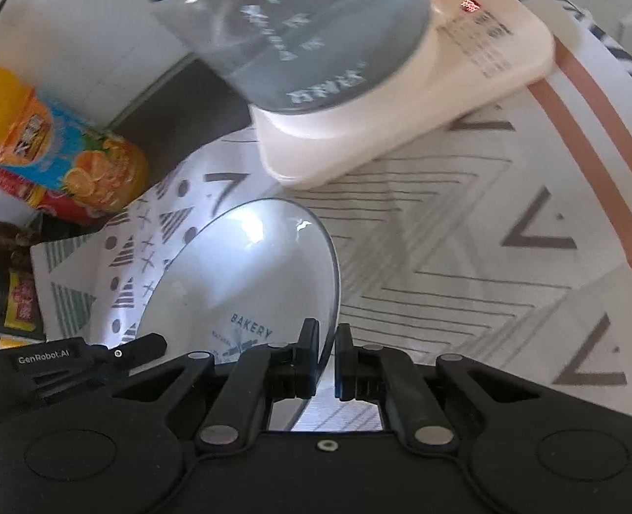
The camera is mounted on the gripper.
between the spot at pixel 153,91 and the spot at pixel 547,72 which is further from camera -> spot at pixel 153,91
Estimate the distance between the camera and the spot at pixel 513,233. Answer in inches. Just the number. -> 7.2
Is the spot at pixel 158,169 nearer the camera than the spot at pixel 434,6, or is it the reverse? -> spot at pixel 434,6
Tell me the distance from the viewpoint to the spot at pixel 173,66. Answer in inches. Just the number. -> 12.5
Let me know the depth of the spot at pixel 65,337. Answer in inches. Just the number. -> 12.9
